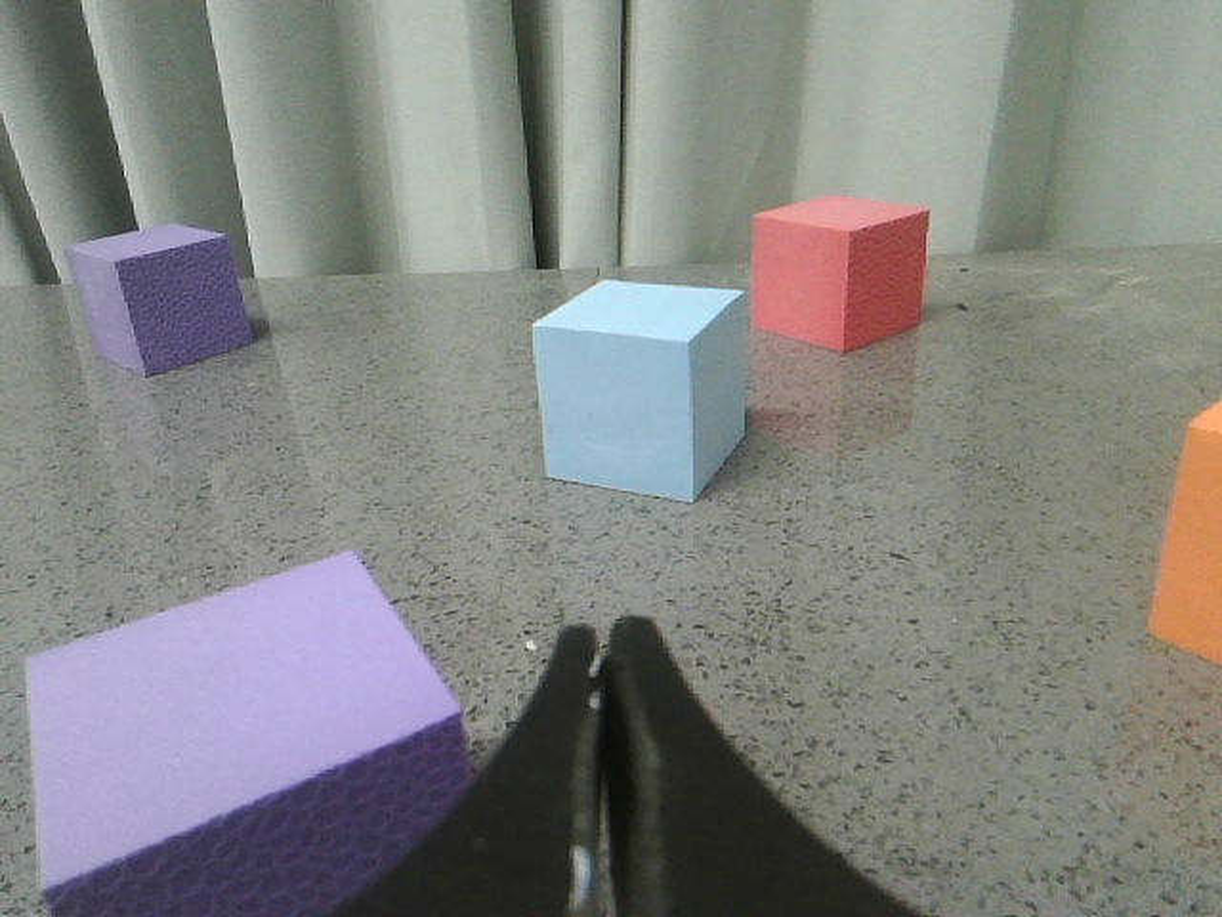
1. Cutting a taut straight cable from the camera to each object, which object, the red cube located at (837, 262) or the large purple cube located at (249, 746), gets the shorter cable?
the large purple cube
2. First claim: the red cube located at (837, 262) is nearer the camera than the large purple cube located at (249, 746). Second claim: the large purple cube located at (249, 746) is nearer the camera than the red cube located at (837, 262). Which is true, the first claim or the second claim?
the second claim
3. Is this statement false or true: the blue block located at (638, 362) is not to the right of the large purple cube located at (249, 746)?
false
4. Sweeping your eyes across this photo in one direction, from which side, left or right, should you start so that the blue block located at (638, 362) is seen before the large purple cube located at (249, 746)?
right
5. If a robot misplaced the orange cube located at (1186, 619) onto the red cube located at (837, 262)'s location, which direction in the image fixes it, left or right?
right
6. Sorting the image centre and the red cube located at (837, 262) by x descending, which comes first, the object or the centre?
the object
